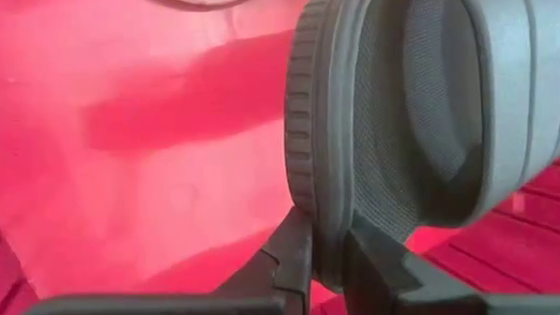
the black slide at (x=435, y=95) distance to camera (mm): 143
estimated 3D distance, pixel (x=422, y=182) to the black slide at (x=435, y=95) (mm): 37
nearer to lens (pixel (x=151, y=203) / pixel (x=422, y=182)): pixel (x=422, y=182)
